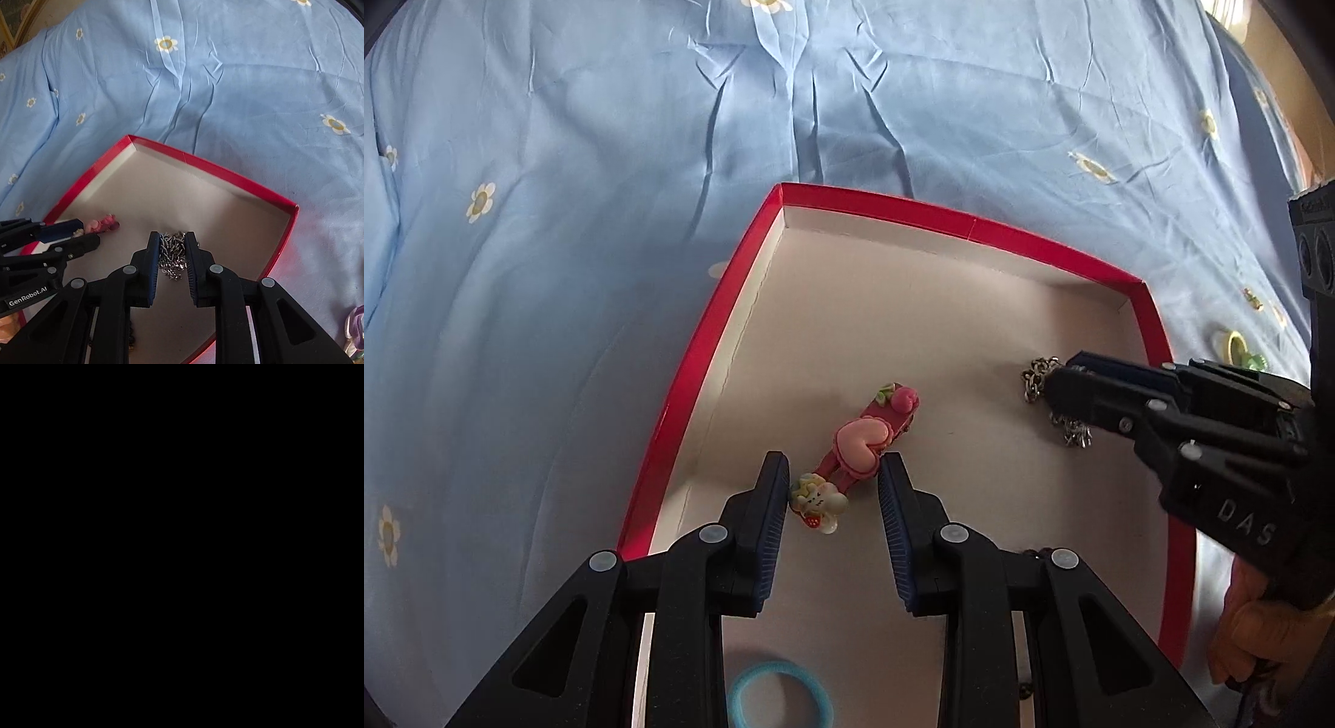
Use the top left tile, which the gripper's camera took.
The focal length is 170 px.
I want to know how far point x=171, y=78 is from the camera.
0.297 meters.

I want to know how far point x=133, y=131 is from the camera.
0.307 meters.

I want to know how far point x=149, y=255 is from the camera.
0.085 meters.

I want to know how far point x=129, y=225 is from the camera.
0.162 meters.

